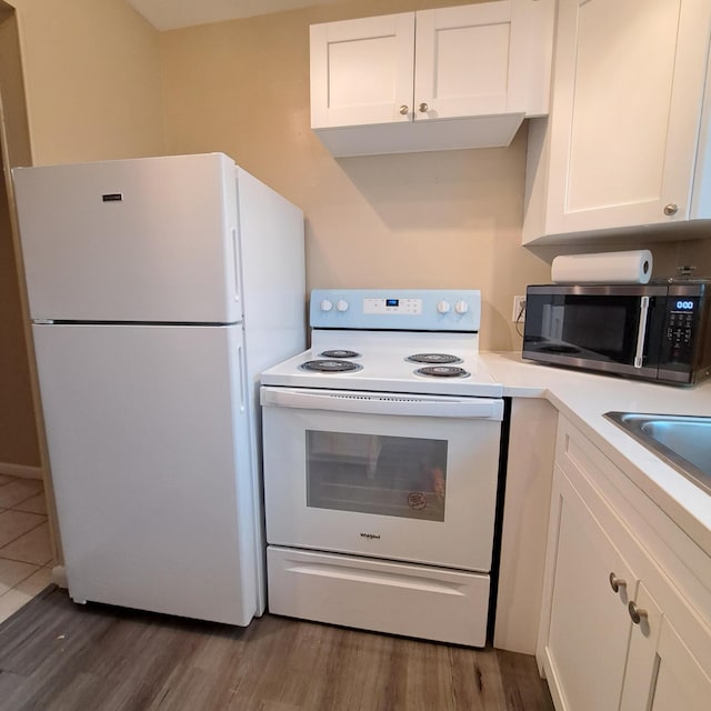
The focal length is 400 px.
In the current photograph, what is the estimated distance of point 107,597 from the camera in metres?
1.54

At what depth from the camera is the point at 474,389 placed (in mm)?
1264

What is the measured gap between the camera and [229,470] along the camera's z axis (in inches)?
52.7

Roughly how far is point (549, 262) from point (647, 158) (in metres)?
0.65

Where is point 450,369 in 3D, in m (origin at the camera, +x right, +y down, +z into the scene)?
(0.34, 0.05, 1.45)

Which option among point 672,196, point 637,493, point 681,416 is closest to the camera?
point 637,493

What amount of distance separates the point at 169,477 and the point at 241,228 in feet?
2.87

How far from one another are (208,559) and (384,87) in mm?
1834

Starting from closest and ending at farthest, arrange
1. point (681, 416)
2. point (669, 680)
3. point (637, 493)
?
point (669, 680), point (637, 493), point (681, 416)

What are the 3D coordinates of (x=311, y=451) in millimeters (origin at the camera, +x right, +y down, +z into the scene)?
(-155, 340, 1432)

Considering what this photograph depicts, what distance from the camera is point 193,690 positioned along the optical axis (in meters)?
1.27

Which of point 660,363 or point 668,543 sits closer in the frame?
point 668,543

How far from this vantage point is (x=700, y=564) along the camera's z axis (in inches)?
22.3

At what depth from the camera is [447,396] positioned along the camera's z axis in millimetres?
1284

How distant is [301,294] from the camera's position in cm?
198

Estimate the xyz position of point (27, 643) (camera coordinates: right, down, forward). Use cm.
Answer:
(-117, 103, 144)

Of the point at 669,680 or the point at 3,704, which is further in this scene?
the point at 3,704

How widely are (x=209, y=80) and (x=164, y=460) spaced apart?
73.2 inches

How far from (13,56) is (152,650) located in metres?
2.10

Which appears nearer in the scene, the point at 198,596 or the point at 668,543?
the point at 668,543

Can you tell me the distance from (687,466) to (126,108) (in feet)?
7.87

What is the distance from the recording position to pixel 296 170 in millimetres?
2014

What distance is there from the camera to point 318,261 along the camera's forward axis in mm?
2047
